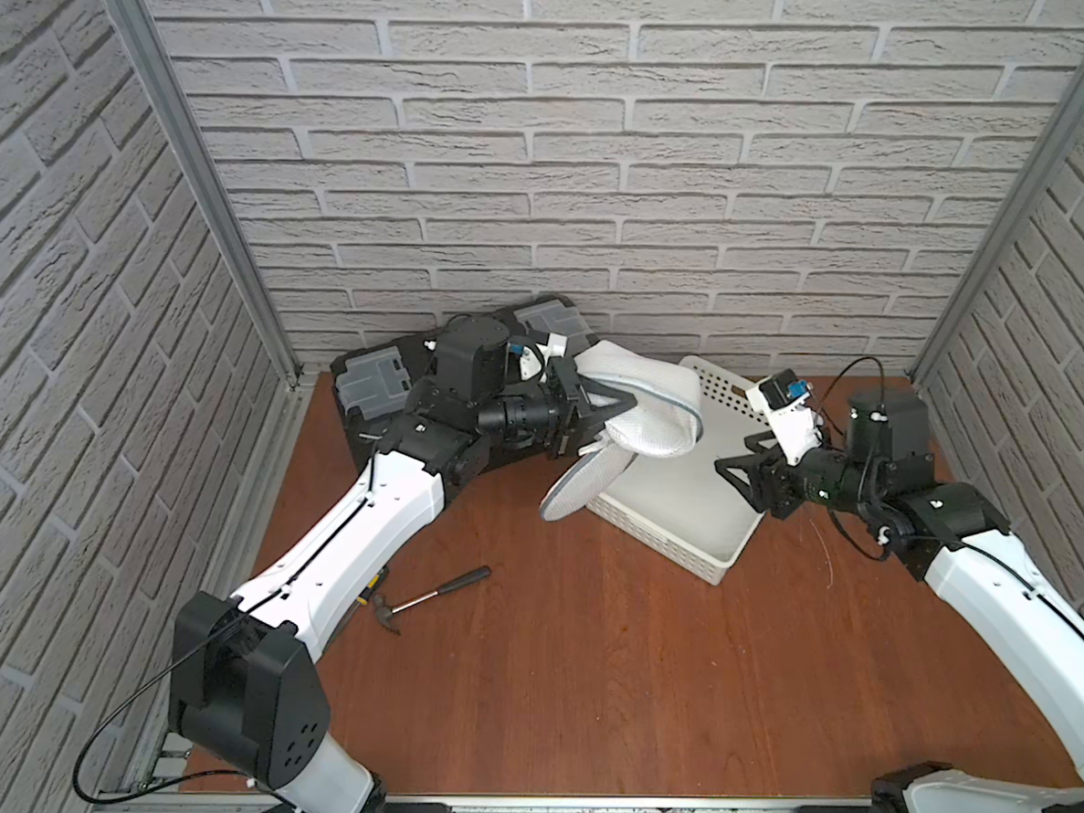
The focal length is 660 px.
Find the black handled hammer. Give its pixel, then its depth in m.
(384, 607), 0.927 m
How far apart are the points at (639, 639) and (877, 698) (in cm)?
31.5
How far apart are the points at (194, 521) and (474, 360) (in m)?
0.636
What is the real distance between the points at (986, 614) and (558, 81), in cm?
77.9
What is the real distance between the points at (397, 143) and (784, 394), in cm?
65.4
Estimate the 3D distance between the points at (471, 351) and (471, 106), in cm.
48.9
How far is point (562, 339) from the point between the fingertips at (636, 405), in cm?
11.5
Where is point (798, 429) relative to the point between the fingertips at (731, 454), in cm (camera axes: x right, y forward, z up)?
4.2, -10.7, 2.8
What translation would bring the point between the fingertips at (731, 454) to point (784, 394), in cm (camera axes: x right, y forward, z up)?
2.3, -12.2, 6.3
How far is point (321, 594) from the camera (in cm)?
46.6
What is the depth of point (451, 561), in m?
0.984
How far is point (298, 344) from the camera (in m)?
1.225
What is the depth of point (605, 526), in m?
1.010
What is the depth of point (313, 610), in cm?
45.7
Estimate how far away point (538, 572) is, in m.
0.973
